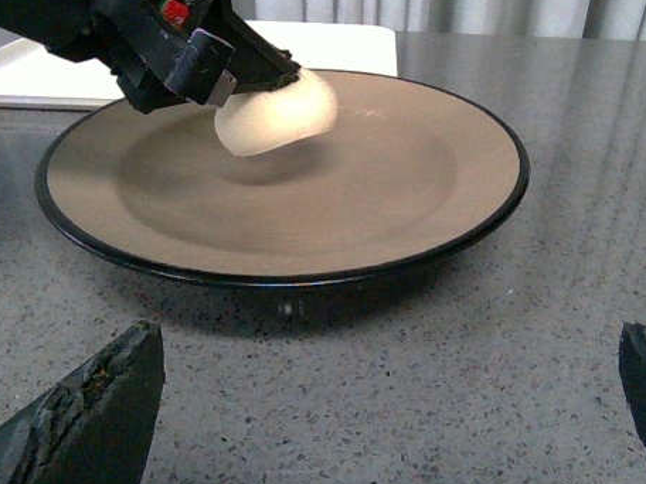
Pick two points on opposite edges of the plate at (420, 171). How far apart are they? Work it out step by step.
Actual size ≈ 20.3 cm
Opposite edges: (50, 218), (522, 149)
Size in pixels = √((522 - 50)² + (218 - 149)²) = 477 px
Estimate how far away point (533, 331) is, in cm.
23.1
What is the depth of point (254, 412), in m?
0.193
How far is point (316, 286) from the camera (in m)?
0.183
